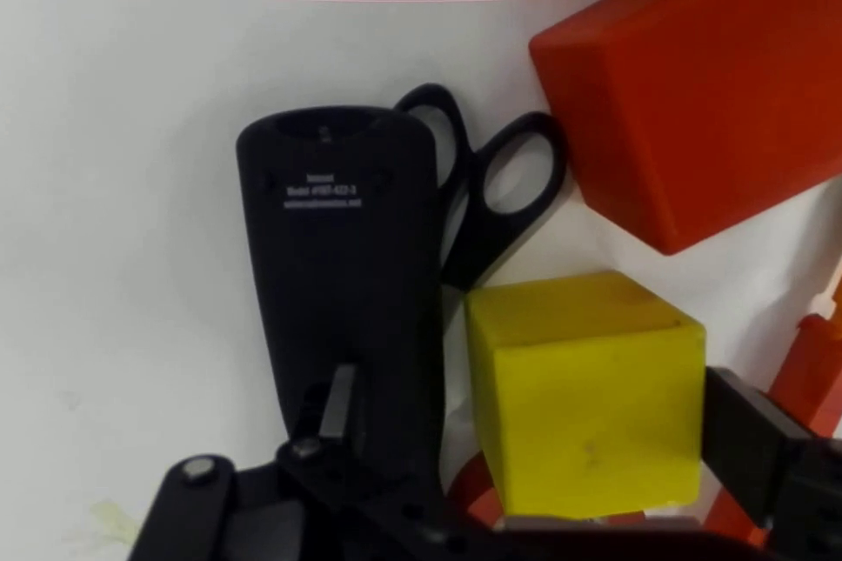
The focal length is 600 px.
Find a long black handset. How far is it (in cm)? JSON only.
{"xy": [335, 162], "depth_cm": 13.7}
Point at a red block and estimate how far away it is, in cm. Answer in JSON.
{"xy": [714, 96], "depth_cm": 11.7}
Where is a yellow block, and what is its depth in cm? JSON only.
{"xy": [586, 350], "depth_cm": 13.7}
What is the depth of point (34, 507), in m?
0.202
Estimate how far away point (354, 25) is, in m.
0.152
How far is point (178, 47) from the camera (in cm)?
15.1
